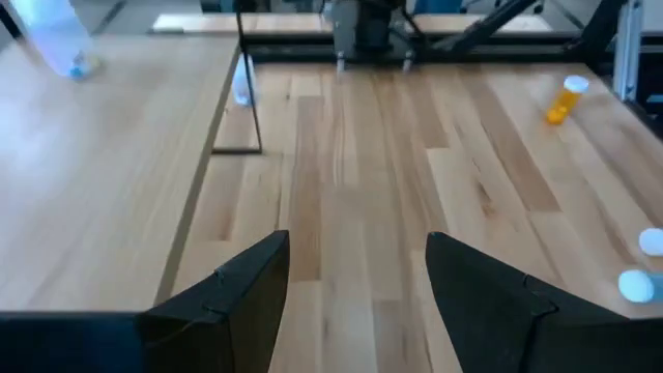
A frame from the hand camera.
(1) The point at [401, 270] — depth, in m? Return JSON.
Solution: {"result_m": 0.315}
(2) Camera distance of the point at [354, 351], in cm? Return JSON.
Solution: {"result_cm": 26.9}
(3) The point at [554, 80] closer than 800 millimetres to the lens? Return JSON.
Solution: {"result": true}
